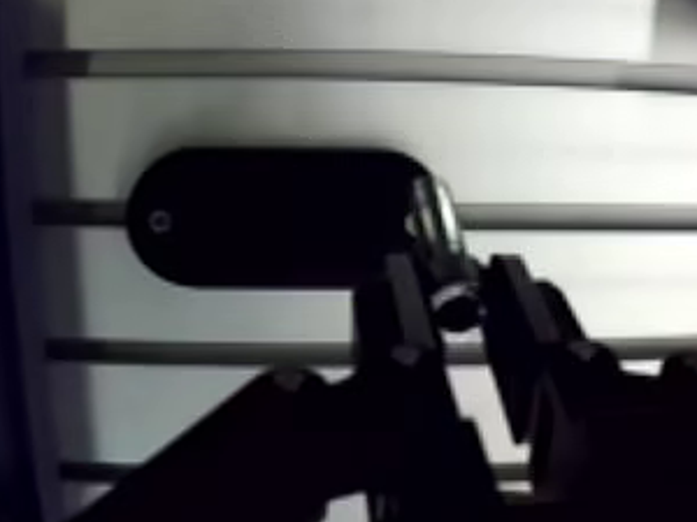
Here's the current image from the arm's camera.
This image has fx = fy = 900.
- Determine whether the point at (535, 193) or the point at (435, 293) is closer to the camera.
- That would be the point at (435, 293).
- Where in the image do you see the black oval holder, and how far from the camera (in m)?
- (256, 212), 0.278 m
